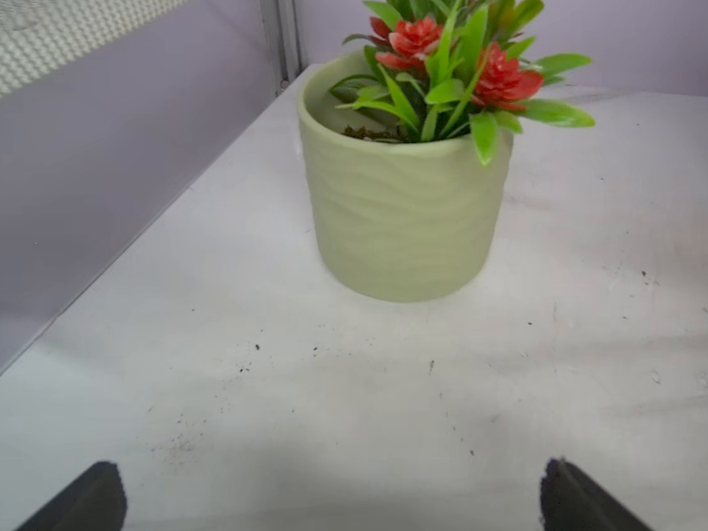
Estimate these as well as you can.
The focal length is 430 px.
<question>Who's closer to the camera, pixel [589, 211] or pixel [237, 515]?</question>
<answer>pixel [237, 515]</answer>
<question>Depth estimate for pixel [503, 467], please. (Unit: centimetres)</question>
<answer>17.5 centimetres.</answer>
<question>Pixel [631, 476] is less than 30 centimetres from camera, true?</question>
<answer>yes</answer>
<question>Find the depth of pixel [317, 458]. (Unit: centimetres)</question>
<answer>I'd say 18.1 centimetres.</answer>
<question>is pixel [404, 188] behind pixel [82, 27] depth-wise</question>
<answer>yes</answer>
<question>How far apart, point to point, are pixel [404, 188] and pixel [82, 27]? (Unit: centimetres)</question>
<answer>The distance is about 12.1 centimetres.</answer>
